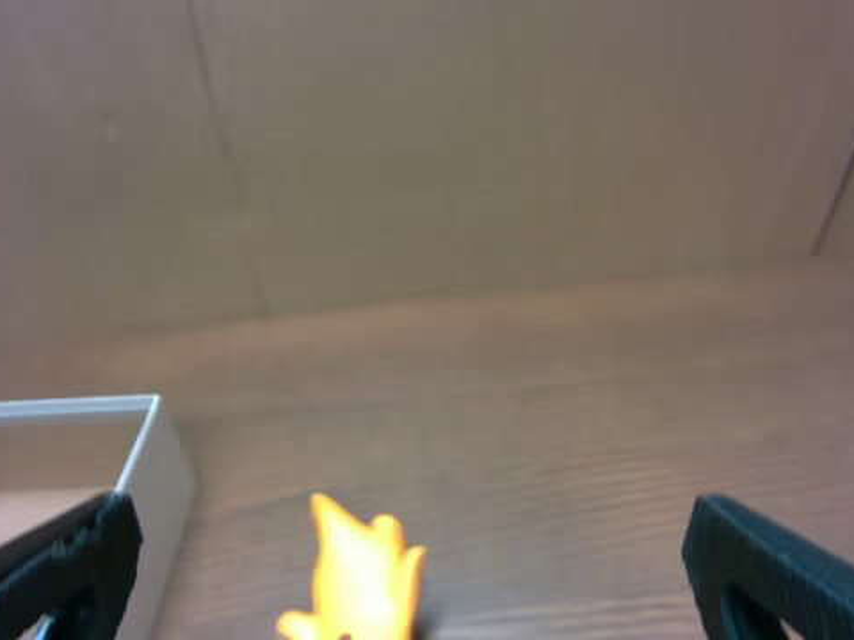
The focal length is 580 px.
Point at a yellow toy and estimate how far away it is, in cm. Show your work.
Pixel: (369, 575)
Edges: (316, 569), (419, 597)
Size in the image = sqrt((419 - 316)^2 + (597 - 569)^2) = 107 px
Actual size ≈ 6.7 cm
Distance = focal length * actual size / size in the image = 580 * 6.7 / 107 = 36.3 cm
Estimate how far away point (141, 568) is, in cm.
37.6
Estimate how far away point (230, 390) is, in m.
0.576
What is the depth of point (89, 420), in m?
0.436
